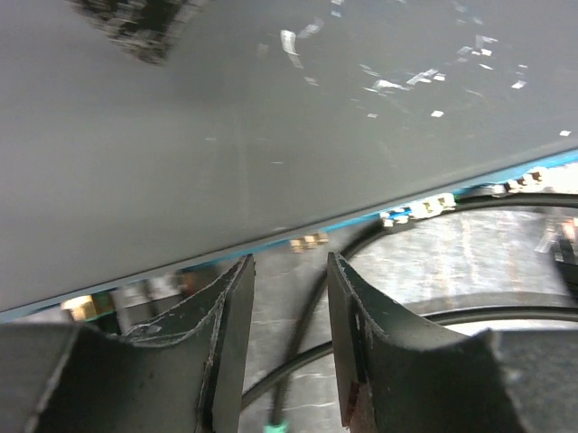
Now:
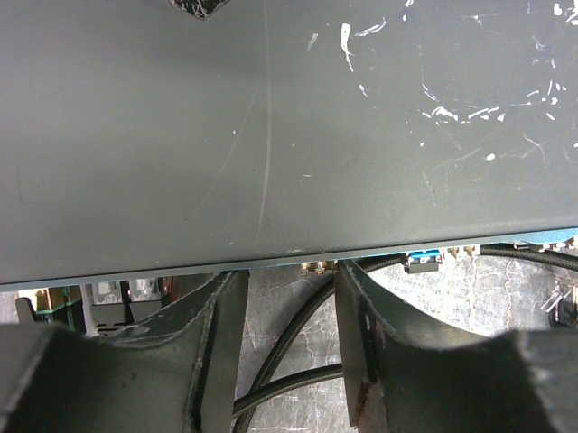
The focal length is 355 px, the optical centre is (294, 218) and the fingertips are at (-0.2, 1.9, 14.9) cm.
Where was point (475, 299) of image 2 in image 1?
[473, 255]
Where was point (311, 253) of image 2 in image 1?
[294, 228]
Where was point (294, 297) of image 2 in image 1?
[300, 280]
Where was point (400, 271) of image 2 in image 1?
[393, 240]
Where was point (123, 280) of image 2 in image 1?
[141, 281]
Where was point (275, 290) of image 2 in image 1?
[282, 277]
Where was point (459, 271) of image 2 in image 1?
[451, 231]
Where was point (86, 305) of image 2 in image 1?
[120, 309]
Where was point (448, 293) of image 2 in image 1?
[443, 253]
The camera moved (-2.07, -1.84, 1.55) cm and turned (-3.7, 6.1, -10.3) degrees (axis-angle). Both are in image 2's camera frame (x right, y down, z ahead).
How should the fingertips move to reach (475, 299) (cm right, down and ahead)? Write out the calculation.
In image 1: (473, 255)
Lens distortion: small
Corrected for the turn = (473, 255) rotated by (3.7, -6.1, 10.3) degrees = (420, 257)
Shift in x = 420 - 475 = -55 px
Pixels from centre = 420 - 294 = 126 px
Depth = (focal length * move right - pixels from centre * move ahead) / shift = (355 * (-2.07) - 126 * 1.55) / (-55) = (-734.85 - 195.3) / (-55) = -930.15 / (-55) = 16.9 cm
Right of the camera = (x - centre x) * depth / focal length = (475 - 294) * 16.9 / 355 = 8.6 cm
Down from the camera = (y - centre y) * depth / focal length = (299 - 218) * 16.9 / 355 = 3.9 cm
Offset = (right, down, depth) - fingertips = (8.6, 3.9, 16.9) - (-0.2, 1.9, 14.9) = (8.8, 2.0, 2.0) cm
Would closing now pinch that exact spot? no
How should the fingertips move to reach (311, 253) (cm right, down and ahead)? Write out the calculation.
In image 1: (294, 228)
Lens distortion: small
Corrected for the turn = (294, 228) rotated by (3.7, -6.1, 10.3) degrees = (257, 202)
Shift in x = 257 - 311 = -54 px
Pixels from centre = 257 - 294 = -37 px
Depth = (focal length * move right - pixels from centre * move ahead) / shift = (355 * (-2.07) - (-37) * 1.55) / (-54) = (-734.85 - (-57.35)) / (-54) = -677.5 / (-54) = 12.5 cm
Right of the camera = (x - centre x) * depth / focal length = (311 - 294) * 12.5 / 355 = 0.6 cm
Down from the camera = (y - centre y) * depth / focal length = (253 - 218) * 12.5 / 355 = 1.2 cm
Offset = (right, down, depth) - fingertips = (0.6, 1.2, 12.5) - (-0.2, 1.9, 14.9) = (0.8, -0.7, -2.4) cm
Would closing now pinch that exact spot? no
